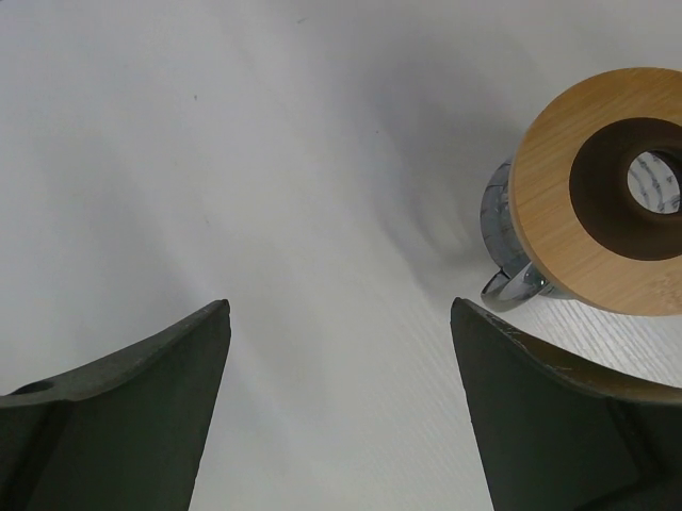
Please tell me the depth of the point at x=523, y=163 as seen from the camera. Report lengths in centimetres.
About 20.9 centimetres
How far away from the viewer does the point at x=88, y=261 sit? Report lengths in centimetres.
About 32.0 centimetres
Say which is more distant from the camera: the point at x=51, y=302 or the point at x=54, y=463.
The point at x=51, y=302
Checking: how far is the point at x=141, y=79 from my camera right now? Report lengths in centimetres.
About 33.2 centimetres
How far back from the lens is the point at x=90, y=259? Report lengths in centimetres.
About 32.0 centimetres
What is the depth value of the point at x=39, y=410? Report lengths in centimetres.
About 5.7 centimetres
